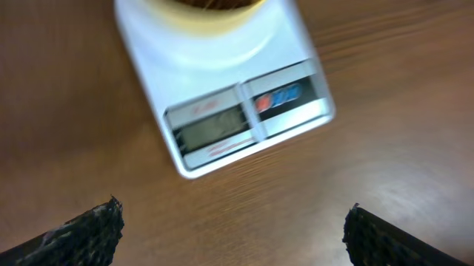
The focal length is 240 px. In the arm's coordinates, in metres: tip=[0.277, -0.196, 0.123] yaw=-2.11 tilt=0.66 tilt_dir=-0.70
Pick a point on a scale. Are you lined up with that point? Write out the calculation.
Scale: pixel (239, 97)
Spot straight below the gripper: (218, 196)
Gap right in the picture ≈ 0.015 m
Gap up in the picture ≈ 0.087 m
Picture right, in the arm's axes = (cos(yaw), sin(yaw)) = (cos(-2.11), sin(-2.11)) = (-0.513, -0.858)
Picture up, in the arm's axes = (-sin(yaw), cos(yaw)) = (0.858, -0.513)
Move = gap right × picture right + gap up × picture up = 0.015 × (-0.513, -0.858) + 0.087 × (0.858, -0.513) = (0.067, -0.058) m
Target = tip + move = (0.277, -0.196) + (0.067, -0.058) = (0.344, -0.254) m
Distance to move = √(0.067² + (-0.058)²) = 0.089 m
Lined up (within 0.02 m)? 0.089 ≥ 0.02, so no
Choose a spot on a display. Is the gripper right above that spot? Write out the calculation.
Display: pixel (209, 130)
Spot straight below the gripper: (218, 196)
Gap right in the picture ≈ -0.010 m
Gap up in the picture ≈ 0.057 m
Picture right, in the arm's axes = (cos(yaw), sin(yaw)) = (cos(-2.11), sin(-2.11)) = (-0.513, -0.858)
Picture up, in the arm's axes = (-sin(yaw), cos(yaw)) = (0.858, -0.513)
Move = gap right × picture right + gap up × picture up = -0.010 × (-0.513, -0.858) + 0.057 × (0.858, -0.513) = (0.054, -0.021) m
Target = tip + move = (0.277, -0.196) + (0.054, -0.021) = (0.331, -0.217) m
Distance to move = √(0.054² + (-0.021)²) = 0.058 m
Lined up (within 0.02 m)? 0.058 ≥ 0.02, so no
